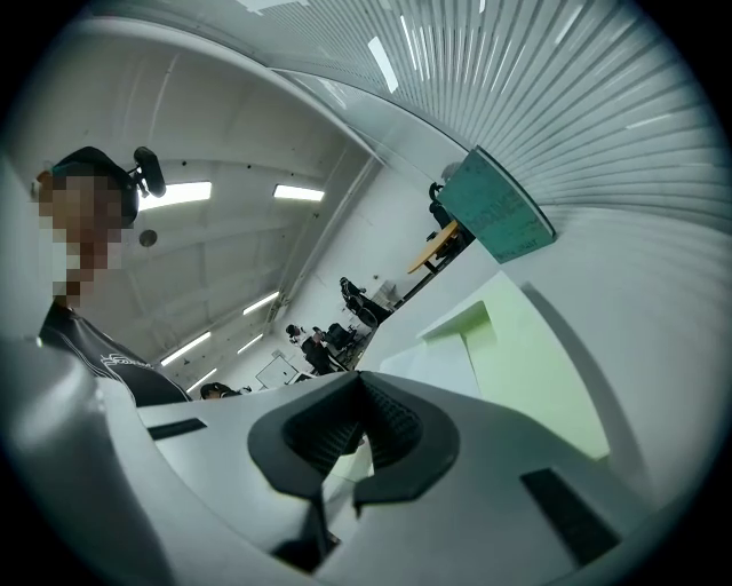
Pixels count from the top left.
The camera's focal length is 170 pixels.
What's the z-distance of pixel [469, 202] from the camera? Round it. 1 ft
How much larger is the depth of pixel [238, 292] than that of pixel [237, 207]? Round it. 6 ft
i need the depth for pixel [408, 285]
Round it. 16 ft
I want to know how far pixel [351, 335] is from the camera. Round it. 18 ft
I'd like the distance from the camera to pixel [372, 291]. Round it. 17 ft
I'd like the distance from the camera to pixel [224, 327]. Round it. 16 ft
